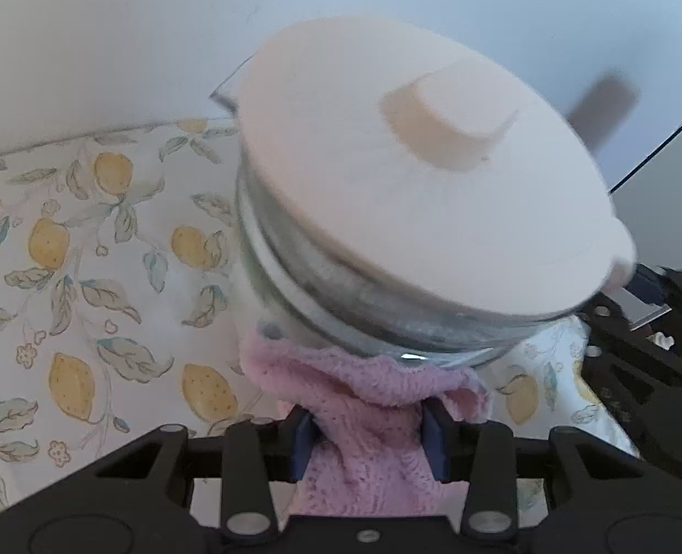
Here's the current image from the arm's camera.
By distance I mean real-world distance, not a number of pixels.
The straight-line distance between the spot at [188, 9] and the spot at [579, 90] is 47.9 centimetres.
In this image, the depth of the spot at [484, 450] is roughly 7.9 centimetres.
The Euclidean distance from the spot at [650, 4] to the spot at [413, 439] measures 54.9 centimetres.
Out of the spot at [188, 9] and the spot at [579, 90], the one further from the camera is the spot at [579, 90].
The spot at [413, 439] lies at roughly 11.9 centimetres from the camera.
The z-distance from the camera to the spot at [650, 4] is 30.5 centimetres.
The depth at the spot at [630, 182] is 42.2 centimetres.
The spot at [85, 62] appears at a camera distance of 23.5 centimetres.
